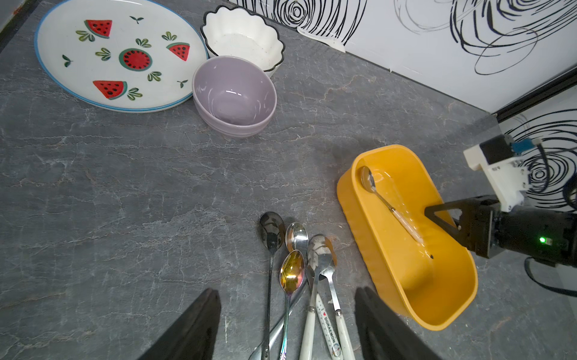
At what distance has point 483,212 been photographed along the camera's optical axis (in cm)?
26.4

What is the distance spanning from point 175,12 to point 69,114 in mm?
249

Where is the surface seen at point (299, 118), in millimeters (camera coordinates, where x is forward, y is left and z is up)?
(384, -24, 113)

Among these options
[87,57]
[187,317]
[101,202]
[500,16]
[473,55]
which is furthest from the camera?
[473,55]

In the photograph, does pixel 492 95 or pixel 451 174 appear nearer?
pixel 451 174

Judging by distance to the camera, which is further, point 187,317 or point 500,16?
point 500,16

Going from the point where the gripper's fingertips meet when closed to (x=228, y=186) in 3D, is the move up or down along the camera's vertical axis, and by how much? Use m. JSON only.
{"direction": "up", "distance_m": 0.045}

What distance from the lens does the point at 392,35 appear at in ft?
1.661

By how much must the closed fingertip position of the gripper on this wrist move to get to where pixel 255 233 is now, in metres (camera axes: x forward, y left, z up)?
(0.192, 0.044, -0.018)

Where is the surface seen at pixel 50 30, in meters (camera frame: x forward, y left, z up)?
(0.268, 0.314, 0.189)

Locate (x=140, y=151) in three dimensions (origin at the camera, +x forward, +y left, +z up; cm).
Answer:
(27.3, 19.8, 4.0)

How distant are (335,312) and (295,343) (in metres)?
0.066

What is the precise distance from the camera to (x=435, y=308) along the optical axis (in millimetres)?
300

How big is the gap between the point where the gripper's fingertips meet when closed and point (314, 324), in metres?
0.215

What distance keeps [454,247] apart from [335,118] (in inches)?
11.78

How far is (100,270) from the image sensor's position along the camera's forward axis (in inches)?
8.66

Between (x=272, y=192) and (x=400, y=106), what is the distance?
41.4 cm

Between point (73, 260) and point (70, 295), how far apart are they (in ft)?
0.108

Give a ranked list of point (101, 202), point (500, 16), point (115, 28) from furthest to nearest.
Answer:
1. point (500, 16)
2. point (115, 28)
3. point (101, 202)

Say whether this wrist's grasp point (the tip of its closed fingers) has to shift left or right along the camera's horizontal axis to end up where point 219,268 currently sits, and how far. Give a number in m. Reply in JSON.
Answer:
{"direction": "left", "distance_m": 0.086}

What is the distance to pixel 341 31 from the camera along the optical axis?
50.4 centimetres

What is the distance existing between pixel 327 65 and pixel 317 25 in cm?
11.3

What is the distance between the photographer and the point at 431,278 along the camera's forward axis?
1.175ft

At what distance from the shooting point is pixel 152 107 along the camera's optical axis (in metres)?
0.276

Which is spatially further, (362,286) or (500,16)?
(500,16)

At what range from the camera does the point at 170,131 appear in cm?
29.5

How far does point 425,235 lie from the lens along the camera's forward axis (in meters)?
0.373
